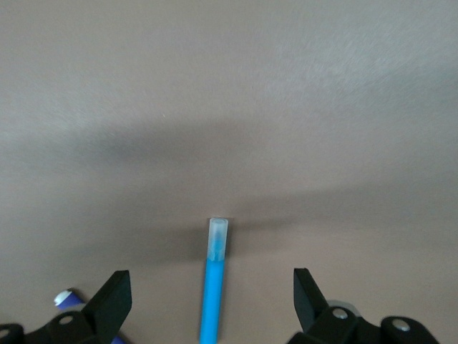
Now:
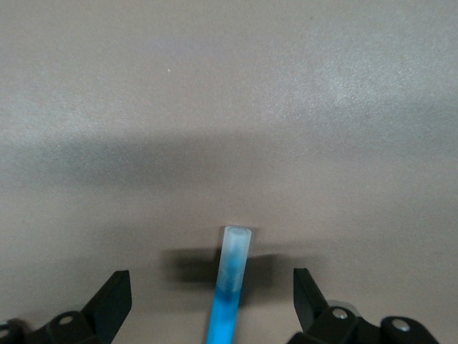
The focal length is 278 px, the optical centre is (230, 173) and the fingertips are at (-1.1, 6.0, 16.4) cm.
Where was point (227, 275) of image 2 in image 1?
[213, 251]
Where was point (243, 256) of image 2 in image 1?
[224, 238]
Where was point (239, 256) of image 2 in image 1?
[221, 238]
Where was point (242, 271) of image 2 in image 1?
[223, 248]
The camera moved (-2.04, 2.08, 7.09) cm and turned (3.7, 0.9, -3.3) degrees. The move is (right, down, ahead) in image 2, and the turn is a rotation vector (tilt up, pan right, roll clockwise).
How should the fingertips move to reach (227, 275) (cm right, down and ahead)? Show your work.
Same point in image 1: (213, 251)
Lens distortion: small
With the camera's turn undone = (213, 251) rotated by (-3.7, -0.9, 3.3) degrees = (203, 270)
Shift in x = 203 - 227 = -24 px
Pixels from centre = 203 - 230 = -27 px
Depth = (focal length · move right - pixels from centre · move ahead) / shift = (278 · (-2.04) - (-27) · 7.09) / (-24) = (-567.12 - (-191.43)) / (-24) = -375.69 / (-24) = 15.7 cm
Right of the camera = (x - centre x) · depth / focal length = (227 - 230) · 15.7 / 278 = -0.2 cm
Down from the camera = (y - centre y) · depth / focal length = (275 - 173) · 15.7 / 278 = 5.8 cm
Offset = (right, down, depth) - fingertips = (-0.2, 5.8, 15.7) - (-1.1, 6.0, 16.4) = (0.9, -0.2, -0.7) cm
Between the fingers? yes
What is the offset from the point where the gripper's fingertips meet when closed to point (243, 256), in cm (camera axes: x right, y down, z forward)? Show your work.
Same point in image 1: (224, 238)
Lens distortion: small
With the camera's turn undone = (224, 238) rotated by (-3.7, -0.9, 3.3) degrees = (215, 257)
Shift in x = 215 - 243 = -28 px
Pixels from centre = 215 - 230 = -15 px
Depth = (focal length · move right - pixels from centre · move ahead) / shift = (278 · (-2.04) - (-15) · 7.09) / (-28) = (-567.12 - (-106.35)) / (-28) = -460.77 / (-28) = 16.5 cm
Right of the camera = (x - centre x) · depth / focal length = (243 - 230) · 16.5 / 278 = 0.8 cm
Down from the camera = (y - centre y) · depth / focal length = (256 - 173) · 16.5 / 278 = 4.9 cm
Offset = (right, down, depth) - fingertips = (0.8, 4.9, 16.5) - (-1.1, 6.0, 16.4) = (1.9, -1.1, 0.1) cm
Between the fingers? yes
